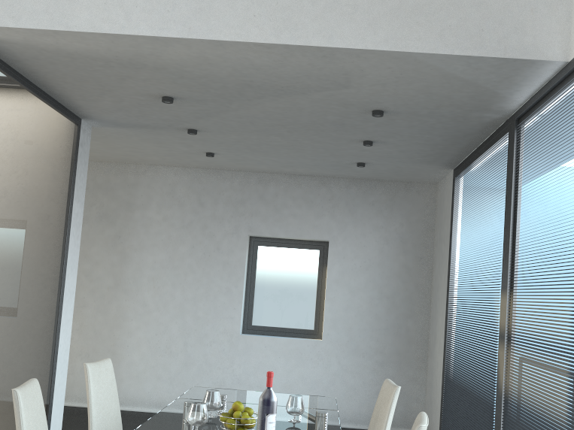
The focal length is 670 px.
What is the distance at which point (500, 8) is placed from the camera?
11.6 ft

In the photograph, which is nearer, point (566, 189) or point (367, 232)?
point (566, 189)

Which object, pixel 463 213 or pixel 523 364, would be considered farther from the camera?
pixel 463 213

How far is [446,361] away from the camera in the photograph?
6.04 m

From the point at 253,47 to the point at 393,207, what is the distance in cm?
402

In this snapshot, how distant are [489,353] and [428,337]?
2.59m

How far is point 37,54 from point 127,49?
625 millimetres

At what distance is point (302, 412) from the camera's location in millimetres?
3380

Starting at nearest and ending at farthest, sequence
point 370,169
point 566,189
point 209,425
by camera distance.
point 209,425
point 566,189
point 370,169

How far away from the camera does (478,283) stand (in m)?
5.09

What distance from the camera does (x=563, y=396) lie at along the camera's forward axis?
128 inches

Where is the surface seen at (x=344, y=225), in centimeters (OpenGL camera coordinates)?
(63, -11, -734)

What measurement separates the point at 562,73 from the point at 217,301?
4677 mm

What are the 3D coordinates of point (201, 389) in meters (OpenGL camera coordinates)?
(-0.54, -1.12, -4.25)

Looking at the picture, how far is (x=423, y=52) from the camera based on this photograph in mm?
3524

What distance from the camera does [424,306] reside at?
7.19m

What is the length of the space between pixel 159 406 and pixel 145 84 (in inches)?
159

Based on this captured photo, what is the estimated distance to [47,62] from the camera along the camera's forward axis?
4.19 meters

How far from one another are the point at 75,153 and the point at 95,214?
208 centimetres

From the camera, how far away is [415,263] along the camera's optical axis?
725 cm

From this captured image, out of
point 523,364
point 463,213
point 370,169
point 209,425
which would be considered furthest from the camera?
point 370,169

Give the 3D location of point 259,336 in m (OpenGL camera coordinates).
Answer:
(-0.29, -1.32, -7.24)

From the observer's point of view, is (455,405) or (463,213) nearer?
(455,405)
